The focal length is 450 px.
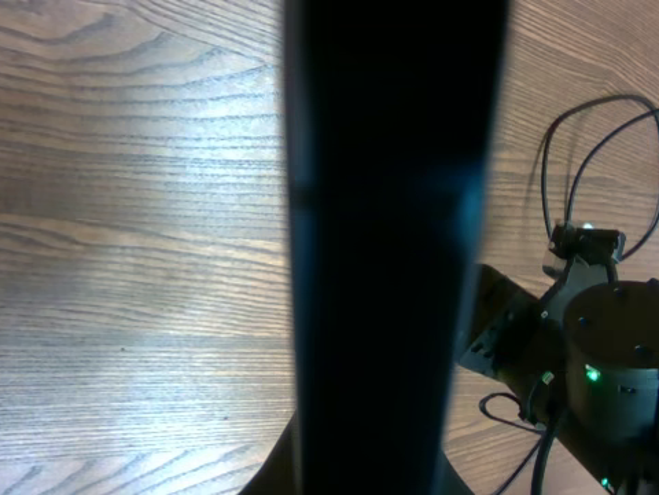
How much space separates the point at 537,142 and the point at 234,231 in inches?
11.81

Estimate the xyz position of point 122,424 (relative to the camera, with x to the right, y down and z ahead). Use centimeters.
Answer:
(-14.2, 12.2, 30.9)

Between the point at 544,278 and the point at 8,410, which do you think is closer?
the point at 8,410

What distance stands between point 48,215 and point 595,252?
345 millimetres

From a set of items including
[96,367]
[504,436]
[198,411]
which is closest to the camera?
[96,367]

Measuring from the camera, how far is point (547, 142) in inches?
16.73

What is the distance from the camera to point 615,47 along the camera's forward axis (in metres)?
0.439

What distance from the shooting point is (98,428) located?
0.303m

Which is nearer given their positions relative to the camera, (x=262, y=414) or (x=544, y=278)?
(x=262, y=414)

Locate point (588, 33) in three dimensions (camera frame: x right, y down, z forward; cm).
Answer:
(24.8, -20.5, 41.8)

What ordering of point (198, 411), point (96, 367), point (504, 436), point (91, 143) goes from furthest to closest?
point (504, 436) → point (198, 411) → point (96, 367) → point (91, 143)

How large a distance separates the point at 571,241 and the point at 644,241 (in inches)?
12.61

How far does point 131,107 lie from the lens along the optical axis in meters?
0.269

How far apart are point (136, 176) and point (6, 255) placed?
84 millimetres

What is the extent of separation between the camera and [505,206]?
42.0 cm

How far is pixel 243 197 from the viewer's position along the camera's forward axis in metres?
0.311

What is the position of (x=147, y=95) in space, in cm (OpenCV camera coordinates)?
(-11.0, -9.2, 27.2)

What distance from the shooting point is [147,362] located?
30.7 cm

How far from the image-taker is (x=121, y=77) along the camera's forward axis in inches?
10.39

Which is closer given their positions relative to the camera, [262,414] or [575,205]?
[262,414]

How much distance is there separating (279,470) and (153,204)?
0.253 metres

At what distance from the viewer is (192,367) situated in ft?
1.056

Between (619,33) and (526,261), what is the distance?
9.72 inches
